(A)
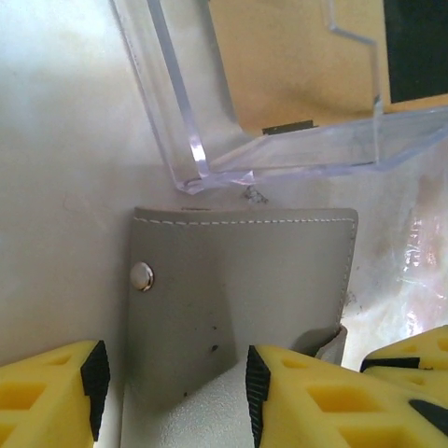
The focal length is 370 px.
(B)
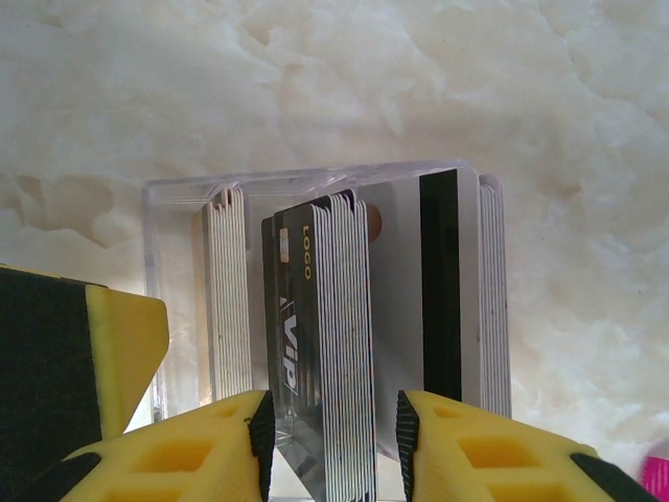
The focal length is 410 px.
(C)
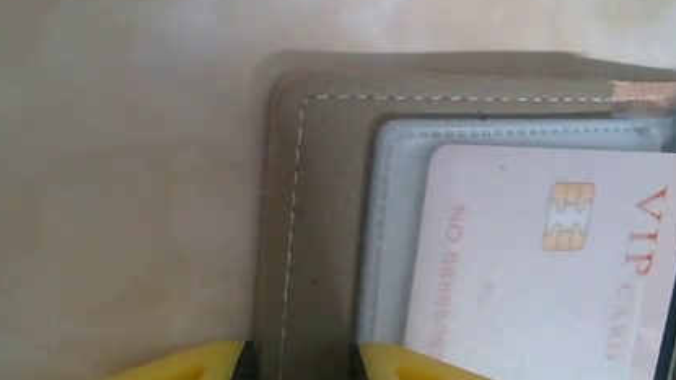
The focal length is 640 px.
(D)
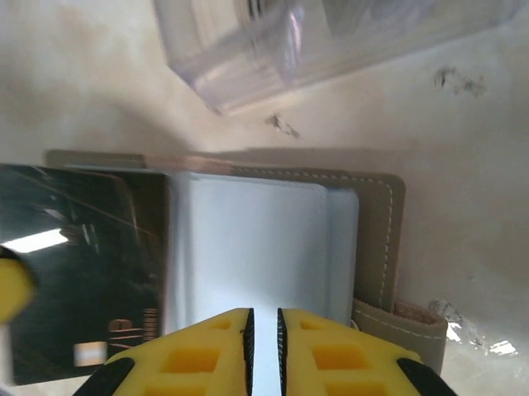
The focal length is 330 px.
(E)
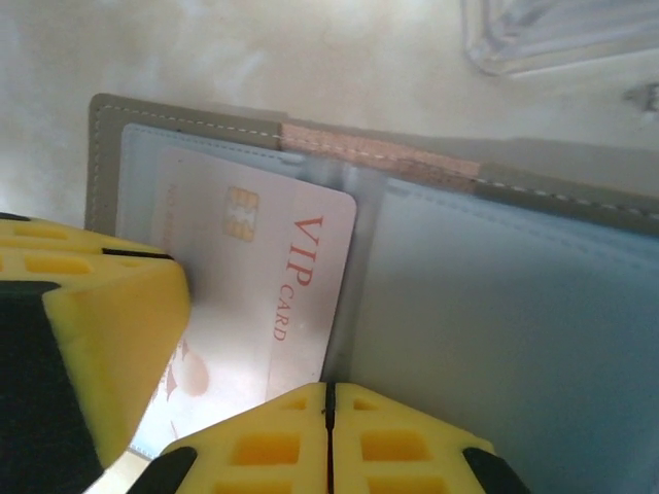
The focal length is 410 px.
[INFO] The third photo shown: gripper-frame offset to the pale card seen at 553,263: 4.0 cm to the right; 1.0 cm up; 1.3 cm forward
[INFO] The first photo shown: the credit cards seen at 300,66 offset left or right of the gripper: 2.9 cm to the right
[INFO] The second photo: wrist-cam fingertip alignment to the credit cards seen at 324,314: 0.3 cm to the left; 1.1 cm up
